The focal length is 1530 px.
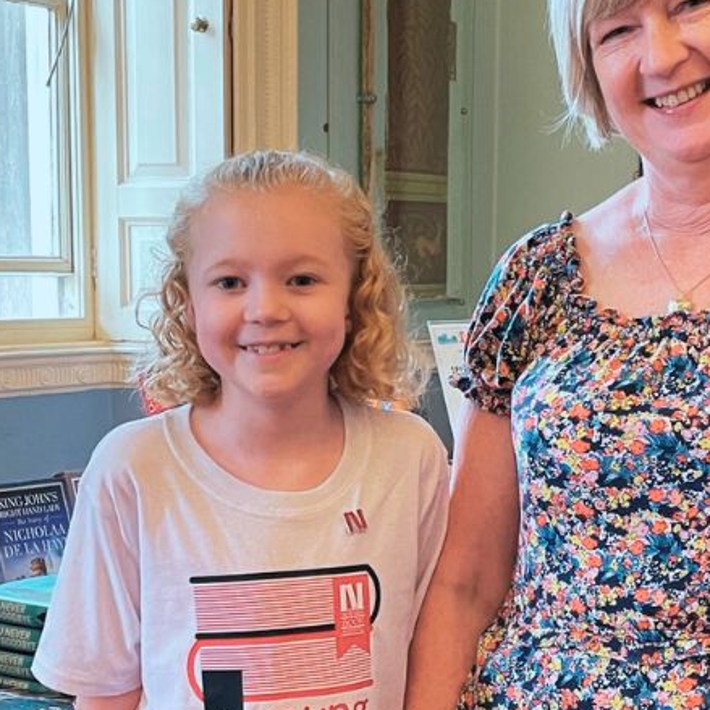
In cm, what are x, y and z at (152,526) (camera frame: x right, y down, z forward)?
(-17, 14, 128)

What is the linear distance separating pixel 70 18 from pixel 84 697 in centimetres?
241

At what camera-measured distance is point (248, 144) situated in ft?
11.0

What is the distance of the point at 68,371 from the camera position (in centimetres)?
332

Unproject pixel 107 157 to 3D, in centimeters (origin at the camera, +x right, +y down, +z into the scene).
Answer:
(-54, -43, 345)

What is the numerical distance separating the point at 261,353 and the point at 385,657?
0.93 ft

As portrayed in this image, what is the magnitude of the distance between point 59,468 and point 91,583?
2054 mm

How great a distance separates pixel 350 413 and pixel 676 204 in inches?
14.5

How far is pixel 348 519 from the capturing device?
4.28 feet

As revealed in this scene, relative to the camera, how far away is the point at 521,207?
4264mm

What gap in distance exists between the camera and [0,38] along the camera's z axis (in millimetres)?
3371

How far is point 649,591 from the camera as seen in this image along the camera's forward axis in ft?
3.57

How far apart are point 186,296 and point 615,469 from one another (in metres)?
0.45

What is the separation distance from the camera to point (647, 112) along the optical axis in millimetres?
1136

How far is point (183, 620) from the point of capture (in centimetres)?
127

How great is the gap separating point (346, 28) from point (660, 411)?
2755 mm

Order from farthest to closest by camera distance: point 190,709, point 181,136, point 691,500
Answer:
point 181,136 > point 190,709 > point 691,500

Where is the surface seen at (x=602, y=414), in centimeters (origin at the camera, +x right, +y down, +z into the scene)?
(18, 4, 111)

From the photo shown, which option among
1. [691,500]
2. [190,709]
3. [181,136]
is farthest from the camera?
[181,136]

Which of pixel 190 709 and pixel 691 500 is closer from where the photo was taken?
pixel 691 500

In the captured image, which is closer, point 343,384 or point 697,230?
point 697,230

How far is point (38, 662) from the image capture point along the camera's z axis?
1.32 metres
